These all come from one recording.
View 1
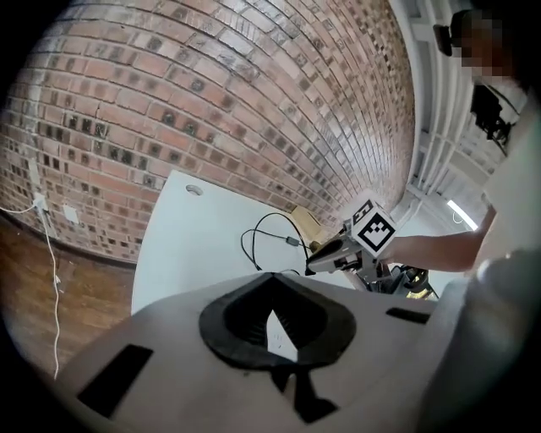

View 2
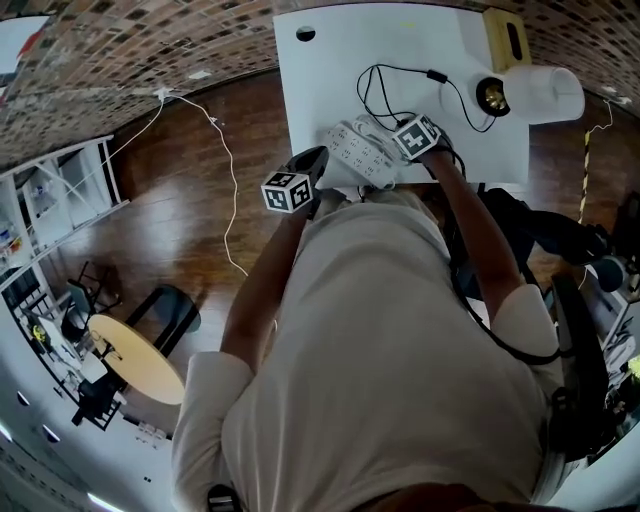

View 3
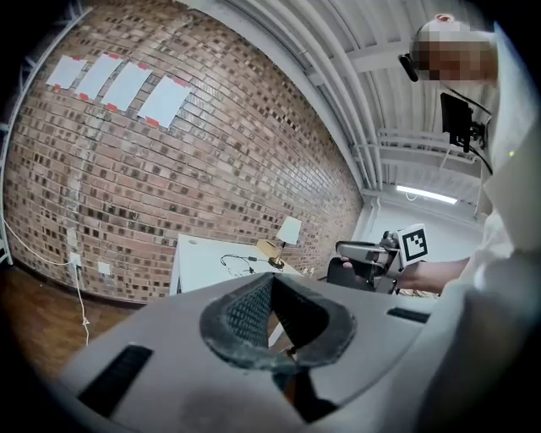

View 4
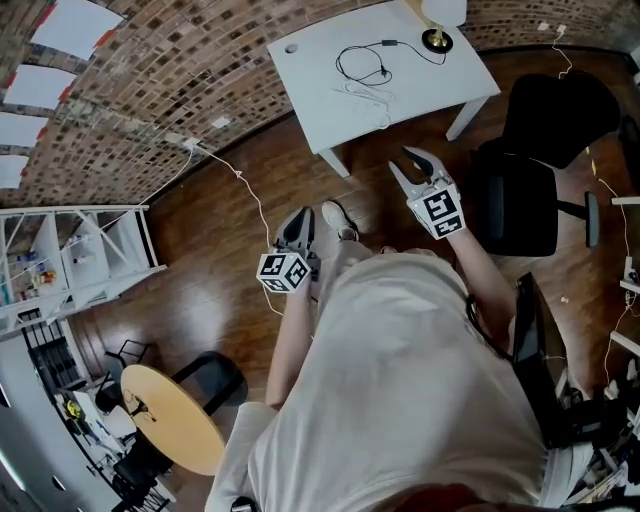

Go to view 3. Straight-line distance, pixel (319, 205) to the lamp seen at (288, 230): 100.9 cm.
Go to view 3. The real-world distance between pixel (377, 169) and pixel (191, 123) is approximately 289.5 cm.
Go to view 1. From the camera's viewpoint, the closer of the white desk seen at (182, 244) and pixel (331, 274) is the white desk seen at (182, 244).
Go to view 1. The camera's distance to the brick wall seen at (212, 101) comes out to 30.2 cm.
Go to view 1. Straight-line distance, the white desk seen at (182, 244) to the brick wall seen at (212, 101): 42.0 cm.
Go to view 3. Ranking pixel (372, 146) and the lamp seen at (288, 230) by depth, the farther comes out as pixel (372, 146).
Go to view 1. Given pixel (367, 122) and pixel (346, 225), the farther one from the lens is pixel (367, 122).
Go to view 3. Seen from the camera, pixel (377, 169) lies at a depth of 196.9 cm.
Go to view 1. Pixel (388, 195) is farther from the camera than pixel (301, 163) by 104.1 cm.
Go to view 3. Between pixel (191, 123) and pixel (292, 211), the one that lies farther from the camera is pixel (292, 211).
